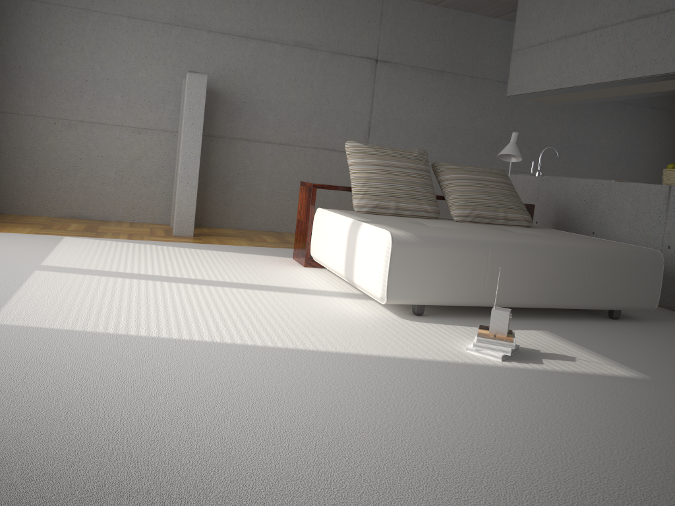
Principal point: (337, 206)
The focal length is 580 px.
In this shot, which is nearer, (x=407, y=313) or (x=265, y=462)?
(x=265, y=462)

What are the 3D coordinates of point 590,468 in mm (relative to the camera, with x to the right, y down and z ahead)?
(802, 829, 1845)

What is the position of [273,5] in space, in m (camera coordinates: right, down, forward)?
(-0.77, -2.43, 7.04)

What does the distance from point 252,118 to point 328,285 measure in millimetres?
3392

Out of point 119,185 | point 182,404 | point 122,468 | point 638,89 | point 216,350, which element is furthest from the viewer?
point 119,185

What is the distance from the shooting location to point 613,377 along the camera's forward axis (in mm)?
2796

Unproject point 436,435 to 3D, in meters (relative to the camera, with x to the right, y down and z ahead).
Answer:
(0.33, 0.77, 1.96)

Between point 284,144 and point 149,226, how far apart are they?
1.90 metres

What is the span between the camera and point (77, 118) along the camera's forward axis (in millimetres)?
6471

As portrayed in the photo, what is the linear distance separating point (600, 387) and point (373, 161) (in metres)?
2.72

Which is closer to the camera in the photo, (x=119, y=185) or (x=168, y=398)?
(x=168, y=398)

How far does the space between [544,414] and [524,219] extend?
3.03m

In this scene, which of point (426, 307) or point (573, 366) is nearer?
point (573, 366)

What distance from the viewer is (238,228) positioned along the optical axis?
716cm

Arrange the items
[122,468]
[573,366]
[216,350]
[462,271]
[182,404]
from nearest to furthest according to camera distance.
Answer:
1. [122,468]
2. [182,404]
3. [216,350]
4. [573,366]
5. [462,271]

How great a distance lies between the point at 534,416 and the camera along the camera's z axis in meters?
2.22

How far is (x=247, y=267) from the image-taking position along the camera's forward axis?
468 cm

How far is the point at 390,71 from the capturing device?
24.9 ft

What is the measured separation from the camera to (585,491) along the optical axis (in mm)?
1696

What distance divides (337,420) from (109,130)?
5495 mm

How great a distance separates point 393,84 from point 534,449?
20.3 ft

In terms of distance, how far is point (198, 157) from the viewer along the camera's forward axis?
19.7 ft

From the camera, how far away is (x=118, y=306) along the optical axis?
313 centimetres
